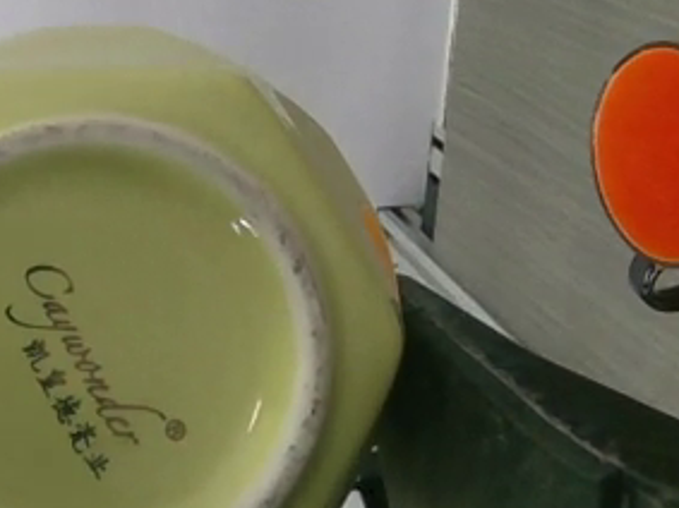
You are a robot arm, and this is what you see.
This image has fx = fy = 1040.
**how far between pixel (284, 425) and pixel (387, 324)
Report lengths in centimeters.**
Roughly 1.4 centimeters in a straight line.

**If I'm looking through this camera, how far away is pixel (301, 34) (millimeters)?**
Its depth is about 790 millimeters.

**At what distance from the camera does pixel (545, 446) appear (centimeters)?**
It's about 8.8 centimeters away.

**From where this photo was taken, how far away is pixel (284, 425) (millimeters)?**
Its depth is about 101 millimeters.

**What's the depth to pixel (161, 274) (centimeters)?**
About 9.8 centimeters.

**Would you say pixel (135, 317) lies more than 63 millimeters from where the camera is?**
Yes.

